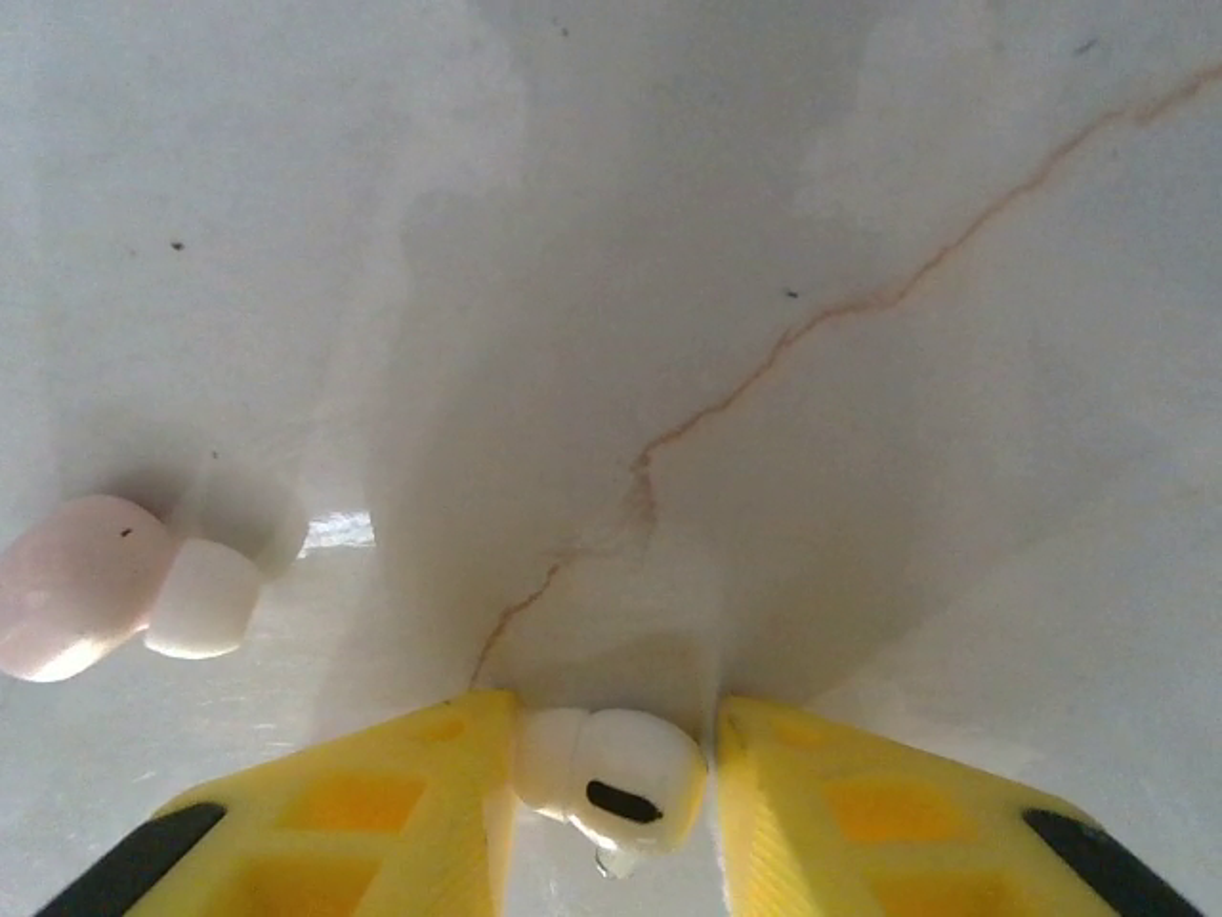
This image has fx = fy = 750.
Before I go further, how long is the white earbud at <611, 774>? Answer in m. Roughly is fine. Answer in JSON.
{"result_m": 0.02}
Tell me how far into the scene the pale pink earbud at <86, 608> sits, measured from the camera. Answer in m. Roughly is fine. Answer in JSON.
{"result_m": 0.07}
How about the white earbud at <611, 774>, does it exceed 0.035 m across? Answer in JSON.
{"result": false}
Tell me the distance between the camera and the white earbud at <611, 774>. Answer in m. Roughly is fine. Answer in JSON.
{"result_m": 0.08}
